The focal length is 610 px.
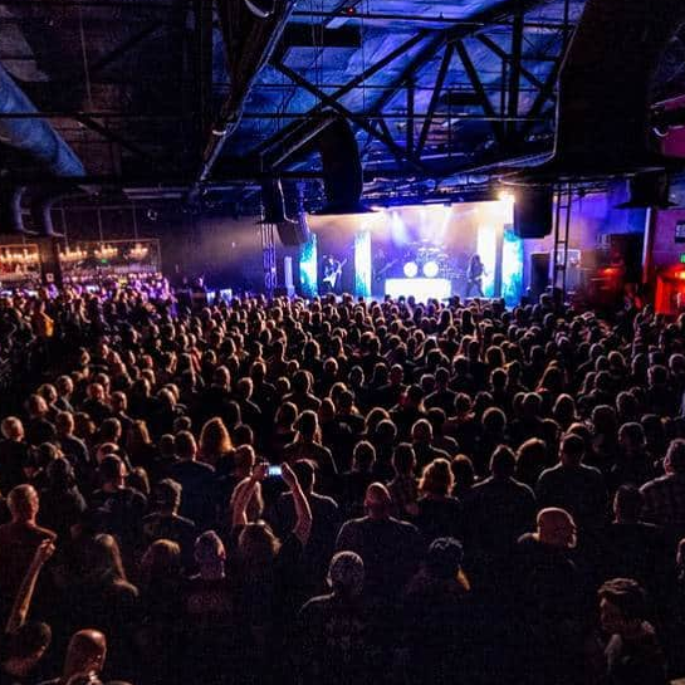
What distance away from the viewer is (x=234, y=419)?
5.86 meters

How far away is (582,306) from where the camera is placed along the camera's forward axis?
52.4 feet

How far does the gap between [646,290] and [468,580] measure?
13712 millimetres

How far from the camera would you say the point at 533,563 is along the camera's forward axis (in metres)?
3.31

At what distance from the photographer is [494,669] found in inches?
122

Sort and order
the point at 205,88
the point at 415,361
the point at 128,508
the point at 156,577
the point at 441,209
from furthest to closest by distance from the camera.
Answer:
the point at 441,209 > the point at 415,361 > the point at 205,88 > the point at 128,508 > the point at 156,577

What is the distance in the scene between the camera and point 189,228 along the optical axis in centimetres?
2507

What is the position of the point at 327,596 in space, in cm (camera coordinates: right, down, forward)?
(-8, 126, 296)

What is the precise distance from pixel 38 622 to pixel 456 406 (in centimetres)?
396

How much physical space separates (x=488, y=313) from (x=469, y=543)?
8687 mm

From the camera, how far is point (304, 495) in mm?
3904

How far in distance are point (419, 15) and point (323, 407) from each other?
375 centimetres

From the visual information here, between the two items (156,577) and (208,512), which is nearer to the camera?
(156,577)

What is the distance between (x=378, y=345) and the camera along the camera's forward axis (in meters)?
8.84

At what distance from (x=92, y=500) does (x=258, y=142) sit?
10.1m

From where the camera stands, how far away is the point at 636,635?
9.55 ft

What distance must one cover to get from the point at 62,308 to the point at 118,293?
2.17 meters

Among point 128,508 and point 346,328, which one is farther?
point 346,328

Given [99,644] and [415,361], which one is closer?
[99,644]

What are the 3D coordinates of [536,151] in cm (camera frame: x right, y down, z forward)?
(220, -217, 734)

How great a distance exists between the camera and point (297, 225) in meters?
13.6

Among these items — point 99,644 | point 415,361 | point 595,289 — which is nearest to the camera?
point 99,644

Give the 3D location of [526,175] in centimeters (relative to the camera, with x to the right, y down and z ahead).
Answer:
(99, -90, 347)
